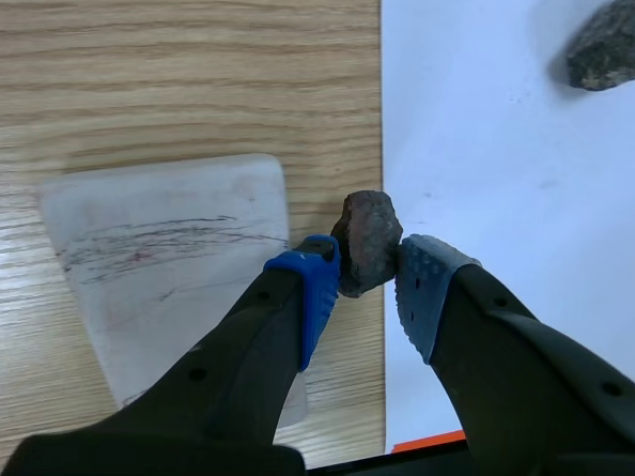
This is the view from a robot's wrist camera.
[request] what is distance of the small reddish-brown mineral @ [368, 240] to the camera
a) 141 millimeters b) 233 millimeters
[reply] a) 141 millimeters
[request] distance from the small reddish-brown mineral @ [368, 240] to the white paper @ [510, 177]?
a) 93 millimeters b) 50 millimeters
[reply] b) 50 millimeters
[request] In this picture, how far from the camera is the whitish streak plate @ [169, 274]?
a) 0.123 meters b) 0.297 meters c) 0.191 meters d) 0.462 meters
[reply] a) 0.123 meters
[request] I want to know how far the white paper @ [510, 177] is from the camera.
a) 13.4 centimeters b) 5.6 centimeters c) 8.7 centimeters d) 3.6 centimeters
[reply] a) 13.4 centimeters
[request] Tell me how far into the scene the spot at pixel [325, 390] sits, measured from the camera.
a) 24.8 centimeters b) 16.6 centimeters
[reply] b) 16.6 centimeters
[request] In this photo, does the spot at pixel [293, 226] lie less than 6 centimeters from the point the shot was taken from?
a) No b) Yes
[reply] a) No
